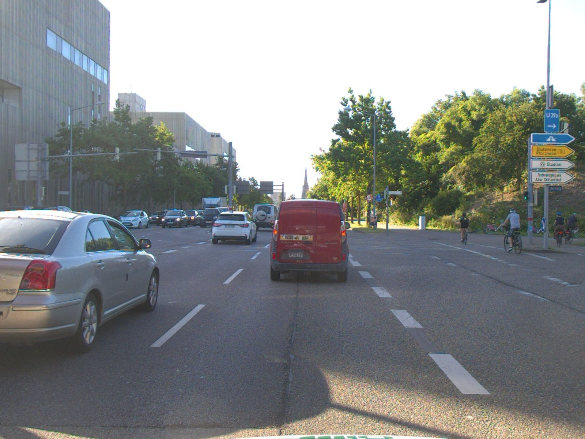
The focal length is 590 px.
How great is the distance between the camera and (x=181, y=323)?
26.5ft

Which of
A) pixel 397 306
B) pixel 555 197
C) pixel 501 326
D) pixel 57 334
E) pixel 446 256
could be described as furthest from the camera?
pixel 555 197

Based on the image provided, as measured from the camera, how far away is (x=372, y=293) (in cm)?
1101

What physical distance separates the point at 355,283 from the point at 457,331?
4.94 m

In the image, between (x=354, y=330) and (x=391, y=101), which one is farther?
(x=391, y=101)

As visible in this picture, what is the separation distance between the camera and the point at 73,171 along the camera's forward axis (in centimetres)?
5912

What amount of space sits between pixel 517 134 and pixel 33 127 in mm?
45512

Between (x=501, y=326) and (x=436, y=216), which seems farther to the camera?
(x=436, y=216)

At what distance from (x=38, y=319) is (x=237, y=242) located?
21326mm

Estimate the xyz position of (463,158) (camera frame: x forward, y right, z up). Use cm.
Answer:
(6122, 1788, 610)

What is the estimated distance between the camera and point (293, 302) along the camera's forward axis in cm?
997

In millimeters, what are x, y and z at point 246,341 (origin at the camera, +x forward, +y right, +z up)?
(6948, -532, -1356)

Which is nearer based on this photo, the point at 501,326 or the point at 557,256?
the point at 501,326

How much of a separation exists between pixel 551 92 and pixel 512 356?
67171 millimetres

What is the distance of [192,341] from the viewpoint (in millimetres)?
6878

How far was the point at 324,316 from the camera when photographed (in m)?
8.68

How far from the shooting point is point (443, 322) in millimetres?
8388

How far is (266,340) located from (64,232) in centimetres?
255

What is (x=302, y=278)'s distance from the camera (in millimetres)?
13302

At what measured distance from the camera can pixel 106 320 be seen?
23.6 ft

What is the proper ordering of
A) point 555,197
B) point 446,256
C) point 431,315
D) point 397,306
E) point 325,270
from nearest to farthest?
point 431,315 < point 397,306 < point 325,270 < point 446,256 < point 555,197

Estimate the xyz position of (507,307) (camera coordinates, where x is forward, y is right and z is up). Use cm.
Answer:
(975, 359, -140)

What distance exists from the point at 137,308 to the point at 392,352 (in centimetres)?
388
